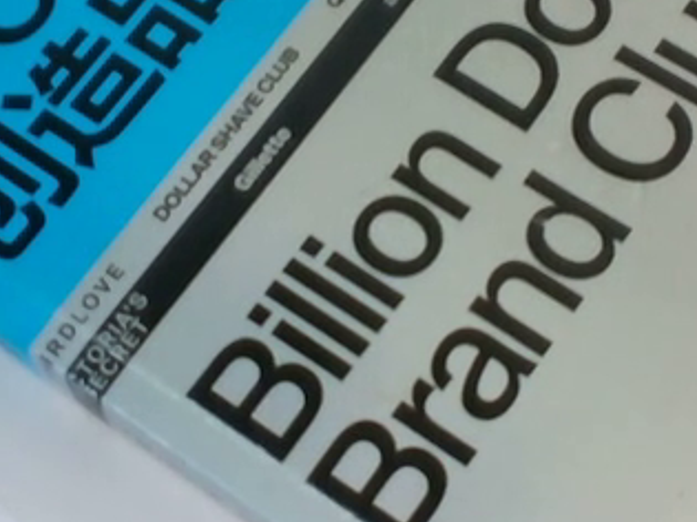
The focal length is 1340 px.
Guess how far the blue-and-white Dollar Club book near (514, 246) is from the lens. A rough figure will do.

255 millimetres or so.

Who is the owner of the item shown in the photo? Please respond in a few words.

Cannot be determined

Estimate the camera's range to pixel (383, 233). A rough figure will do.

Maybe 257 millimetres.

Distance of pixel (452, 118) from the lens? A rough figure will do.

Maybe 265 millimetres.

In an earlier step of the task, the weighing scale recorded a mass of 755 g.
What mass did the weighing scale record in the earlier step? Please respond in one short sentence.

The weighing scale recorded a mass of 755 g.

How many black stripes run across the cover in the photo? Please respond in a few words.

One black stripe

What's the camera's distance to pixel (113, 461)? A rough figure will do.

Its depth is about 262 millimetres.

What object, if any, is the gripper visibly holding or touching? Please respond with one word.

Nothing

